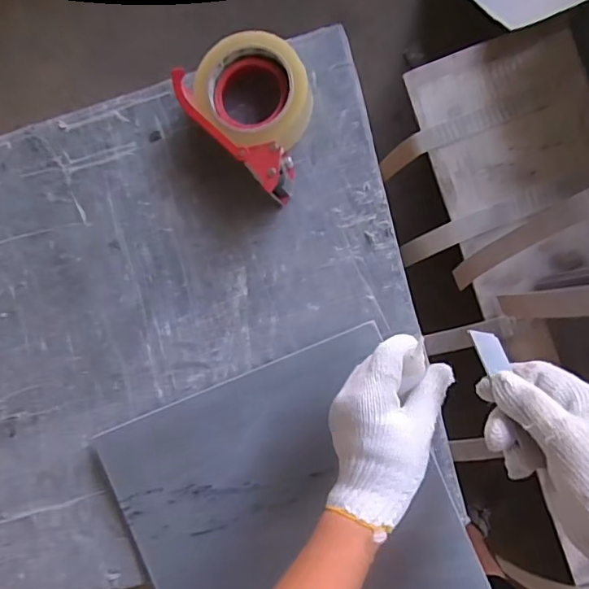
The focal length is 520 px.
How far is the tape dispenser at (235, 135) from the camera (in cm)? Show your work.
Opposite edges: (171, 80), (289, 196)
Physical span ≈ 15.6 cm
Span in the image = √((289 − 171)² + (196 − 80)²) = 165 px
Distance = focal length × physical span / span in the image = 520 × 15.6 / 165 = 49.2 cm
